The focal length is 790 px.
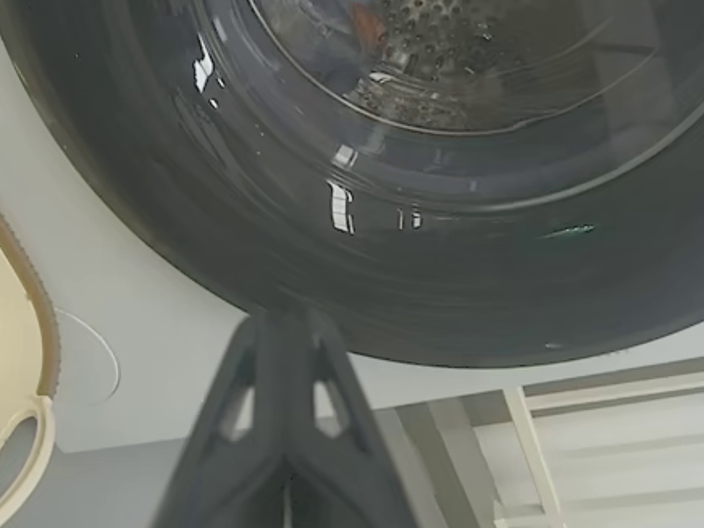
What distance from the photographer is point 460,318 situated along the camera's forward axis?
46.3 cm

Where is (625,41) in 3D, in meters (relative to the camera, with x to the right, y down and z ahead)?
(0.139, -0.113, 0.397)

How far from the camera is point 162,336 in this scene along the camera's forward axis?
54.6 centimetres

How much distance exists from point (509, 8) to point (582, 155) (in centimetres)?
8.9

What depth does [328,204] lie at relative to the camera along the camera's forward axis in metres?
0.447

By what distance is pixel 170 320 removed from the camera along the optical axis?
0.536 metres

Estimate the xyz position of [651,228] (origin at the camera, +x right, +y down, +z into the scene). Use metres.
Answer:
(0.157, -0.019, 0.422)

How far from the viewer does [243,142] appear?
42.5 centimetres

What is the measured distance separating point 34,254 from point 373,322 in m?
0.229

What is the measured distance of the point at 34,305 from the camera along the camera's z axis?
1.604 feet

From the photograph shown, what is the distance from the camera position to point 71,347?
1.847ft

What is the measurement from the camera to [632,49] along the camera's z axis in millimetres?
397

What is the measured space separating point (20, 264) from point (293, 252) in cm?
17.7

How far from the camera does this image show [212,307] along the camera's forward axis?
1.717 ft

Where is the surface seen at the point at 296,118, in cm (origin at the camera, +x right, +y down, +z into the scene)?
(-3.1, -8.3, 44.2)
